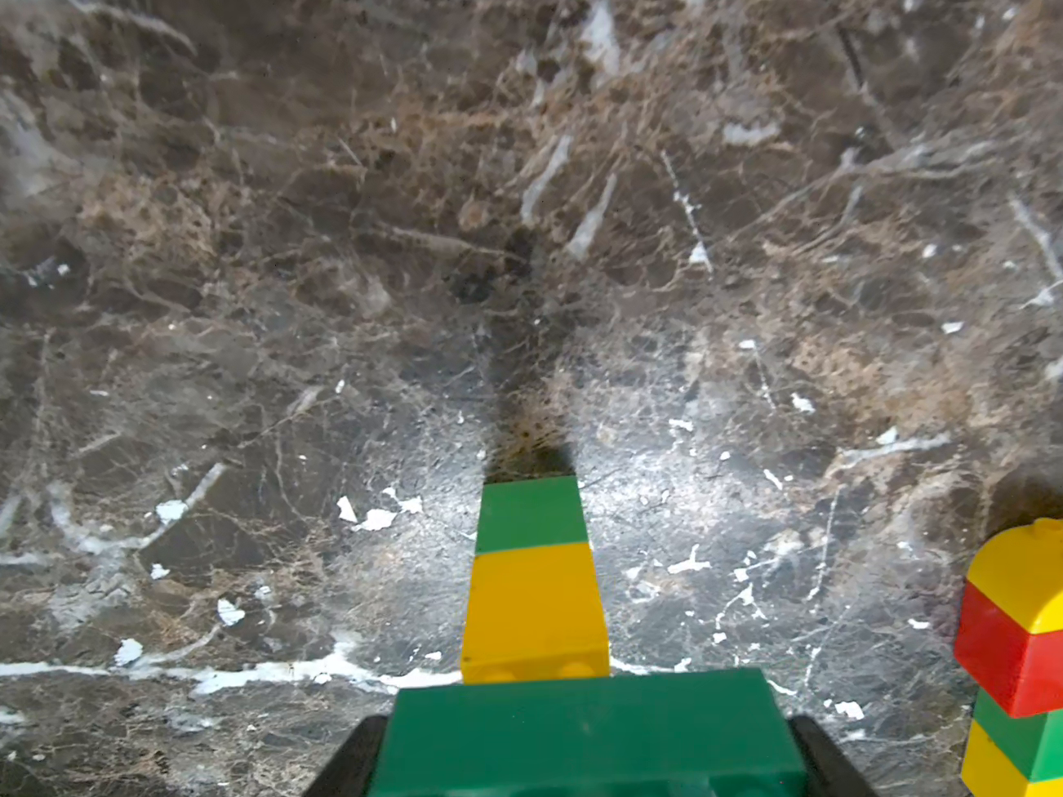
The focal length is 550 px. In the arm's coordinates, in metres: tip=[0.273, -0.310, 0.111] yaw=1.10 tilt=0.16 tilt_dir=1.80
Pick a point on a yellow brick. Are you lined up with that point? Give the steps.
Yellow brick: pixel (537, 619)
Going straight down, the gripper lands at: (582, 748)
Offset right in the image ≈ -0.006 m
Offset up in the image ≈ 0.003 m
Image right, in the arm's axes = (cos(yaw), sin(yaw)) = (cos(1.10), sin(1.10)) = (0.454, 0.891)
Image up, in the arm's axes = (-sin(yaw), cos(yaw)) = (-0.891, 0.454)
Move = offset right × image right + offset up × image up = -0.006 × (0.454, 0.891) + 0.003 × (-0.891, 0.454) = (-0.005, -0.004) m
New position = tip + move = (0.273, -0.310) + (-0.005, -0.004) = (0.268, -0.314) m
Length of the move = √((-0.005)² + (-0.004)²) = 0.006 m
Lined up (within 0.02 m)? 0.006 < 0.02, so yes
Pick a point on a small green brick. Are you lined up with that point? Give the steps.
Small green brick: pixel (1055, 745)
Going straight down, the gripper lands at: (582, 748)
Offset right in the image ≈ 0.197 m
Offset up in the image ≈ -0.102 m
Image right, in the arm's axes = (cos(yaw), sin(yaw)) = (cos(1.10), sin(1.10)) = (0.454, 0.891)
Image up, in the arm's axes = (-sin(yaw), cos(yaw)) = (-0.891, 0.454)
Move = offset right × image right + offset up × image up = 0.197 × (0.454, 0.891) + (-0.102) × (-0.891, 0.454) = (0.180, 0.129) m
New position = tip + move = (0.273, -0.310) + (0.180, 0.129) = (0.453, -0.181) m
Length of the move = √(0.180² + 0.129²) = 0.221 m
Lined up (within 0.02 m)? 0.221 ≥ 0.02, so no
